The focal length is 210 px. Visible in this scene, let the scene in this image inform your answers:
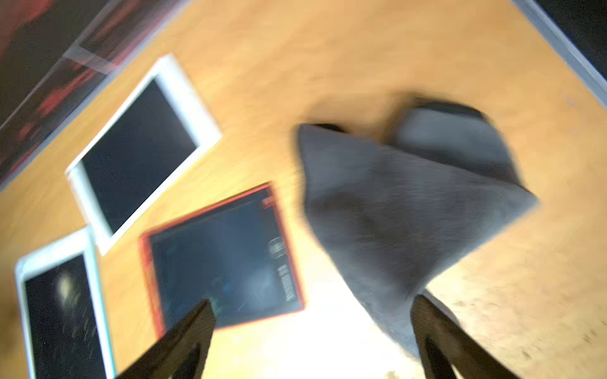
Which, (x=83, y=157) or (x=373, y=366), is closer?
(x=373, y=366)

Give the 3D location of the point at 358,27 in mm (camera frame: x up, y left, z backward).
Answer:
(170, -62, -242)

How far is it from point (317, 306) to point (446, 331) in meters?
0.184

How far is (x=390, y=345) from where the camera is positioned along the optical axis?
215mm

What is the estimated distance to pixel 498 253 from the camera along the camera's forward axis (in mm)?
195

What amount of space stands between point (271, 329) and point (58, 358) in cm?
38.4

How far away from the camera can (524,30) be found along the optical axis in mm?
200

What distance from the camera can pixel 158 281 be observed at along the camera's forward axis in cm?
29.8

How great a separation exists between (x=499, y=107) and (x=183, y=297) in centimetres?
41.2

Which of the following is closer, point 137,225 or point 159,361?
point 159,361

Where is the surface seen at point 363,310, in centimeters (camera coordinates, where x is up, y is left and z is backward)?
(-11.9, -6.3, -22.3)

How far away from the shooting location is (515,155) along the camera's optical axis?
196 millimetres

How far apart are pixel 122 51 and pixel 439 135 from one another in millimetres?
480

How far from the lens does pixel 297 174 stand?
0.251 meters

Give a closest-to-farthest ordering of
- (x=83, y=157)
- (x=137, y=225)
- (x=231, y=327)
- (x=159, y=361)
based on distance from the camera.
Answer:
1. (x=159, y=361)
2. (x=231, y=327)
3. (x=137, y=225)
4. (x=83, y=157)

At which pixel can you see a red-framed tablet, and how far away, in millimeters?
[223, 256], 271 millimeters

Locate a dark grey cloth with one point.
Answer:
(404,203)

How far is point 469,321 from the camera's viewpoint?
199 mm

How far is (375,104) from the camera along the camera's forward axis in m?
0.232
